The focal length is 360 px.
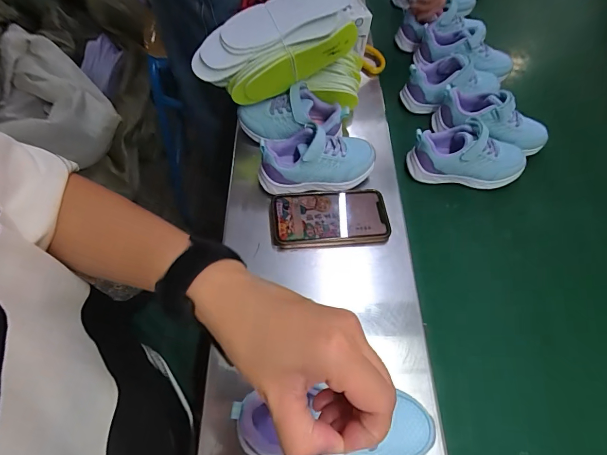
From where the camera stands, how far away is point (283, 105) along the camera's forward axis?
1.666ft

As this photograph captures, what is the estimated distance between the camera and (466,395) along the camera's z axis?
401mm

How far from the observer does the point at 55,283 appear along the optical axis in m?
0.259

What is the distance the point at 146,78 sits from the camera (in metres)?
1.258

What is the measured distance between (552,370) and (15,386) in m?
0.495

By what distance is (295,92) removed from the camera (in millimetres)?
503

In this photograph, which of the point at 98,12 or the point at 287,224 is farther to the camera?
the point at 98,12

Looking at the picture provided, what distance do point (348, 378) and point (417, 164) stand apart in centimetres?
43.2

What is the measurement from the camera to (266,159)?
0.456 metres

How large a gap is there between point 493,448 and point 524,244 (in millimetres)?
271

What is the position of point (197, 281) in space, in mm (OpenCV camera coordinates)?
(-66, 33, 224)

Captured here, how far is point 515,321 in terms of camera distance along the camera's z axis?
0.445 meters

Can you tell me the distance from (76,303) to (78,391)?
0.244 ft

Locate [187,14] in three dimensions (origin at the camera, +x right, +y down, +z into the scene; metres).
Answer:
(-0.217, -0.401, 0.676)

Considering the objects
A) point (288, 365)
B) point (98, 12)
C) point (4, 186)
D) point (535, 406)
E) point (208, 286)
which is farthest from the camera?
point (98, 12)

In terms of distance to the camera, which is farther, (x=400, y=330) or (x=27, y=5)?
(x=27, y=5)

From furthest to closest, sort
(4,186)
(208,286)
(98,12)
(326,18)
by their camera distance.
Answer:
(98,12) > (326,18) > (4,186) > (208,286)

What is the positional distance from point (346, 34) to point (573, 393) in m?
0.502

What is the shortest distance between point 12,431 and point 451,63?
692 millimetres

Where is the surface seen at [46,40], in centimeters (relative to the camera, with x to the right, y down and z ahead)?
(-78.0, -56.7, 110.1)

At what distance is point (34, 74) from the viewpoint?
1113 mm

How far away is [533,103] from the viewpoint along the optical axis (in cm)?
137.1

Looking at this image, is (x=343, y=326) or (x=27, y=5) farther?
(x=27, y=5)
